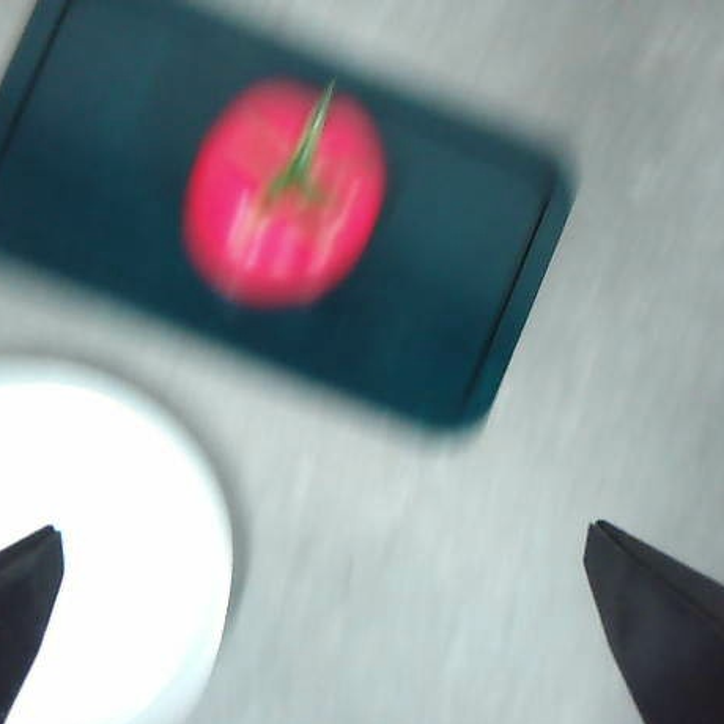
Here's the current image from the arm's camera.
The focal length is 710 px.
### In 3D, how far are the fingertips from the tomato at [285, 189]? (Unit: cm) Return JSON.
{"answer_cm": 18}

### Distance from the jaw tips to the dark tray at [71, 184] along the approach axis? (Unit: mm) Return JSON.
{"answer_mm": 234}

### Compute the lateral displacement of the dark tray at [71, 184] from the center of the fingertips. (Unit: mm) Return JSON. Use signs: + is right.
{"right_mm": -117}

